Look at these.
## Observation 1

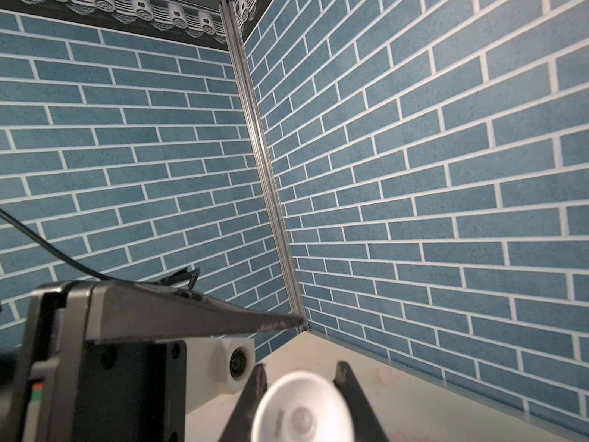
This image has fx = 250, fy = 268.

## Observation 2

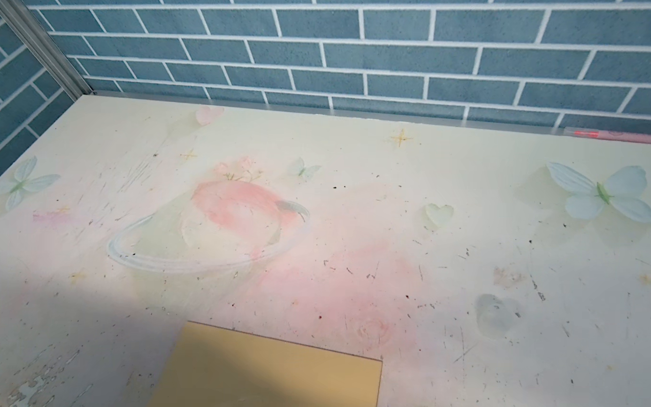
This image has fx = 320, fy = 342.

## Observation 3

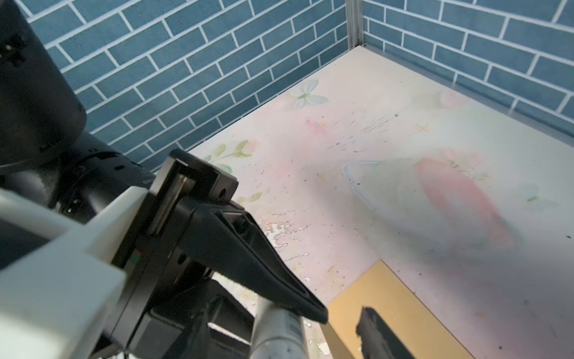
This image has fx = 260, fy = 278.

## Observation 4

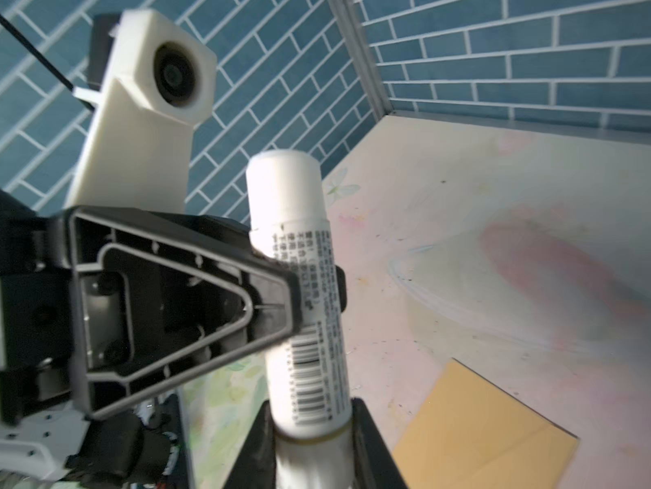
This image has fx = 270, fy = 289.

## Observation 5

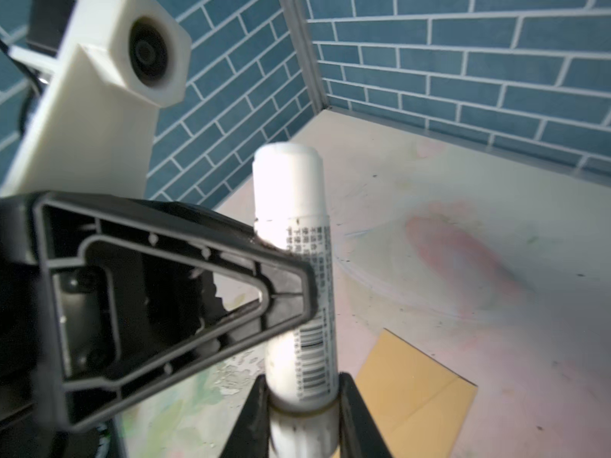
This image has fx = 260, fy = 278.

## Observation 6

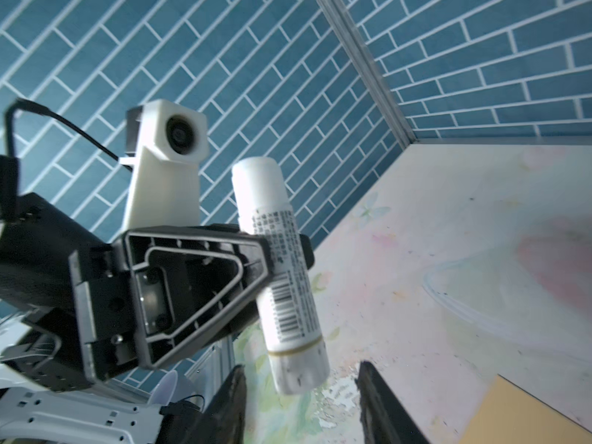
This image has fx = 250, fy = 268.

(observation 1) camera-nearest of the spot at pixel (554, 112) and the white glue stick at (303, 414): white glue stick at (303, 414)
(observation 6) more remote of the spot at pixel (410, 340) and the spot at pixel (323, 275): spot at pixel (323, 275)
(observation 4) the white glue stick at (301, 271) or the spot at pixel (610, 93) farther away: spot at pixel (610, 93)
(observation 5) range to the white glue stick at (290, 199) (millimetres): 77
